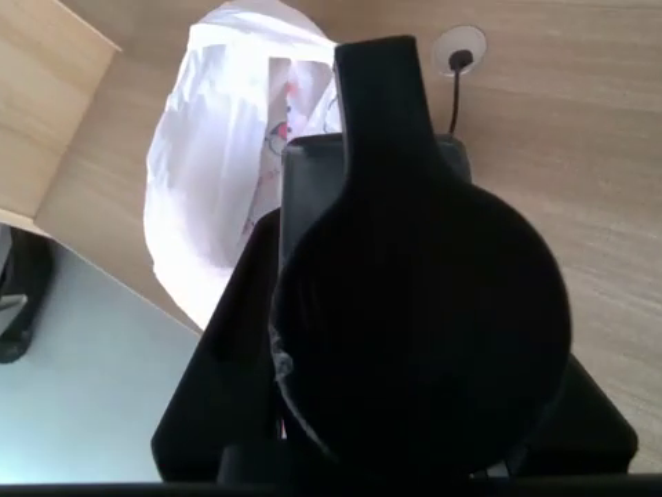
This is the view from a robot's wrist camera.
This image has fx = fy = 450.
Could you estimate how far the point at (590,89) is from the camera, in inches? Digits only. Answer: 15.9
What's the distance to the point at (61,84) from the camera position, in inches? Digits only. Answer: 27.2
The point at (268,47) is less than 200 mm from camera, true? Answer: No
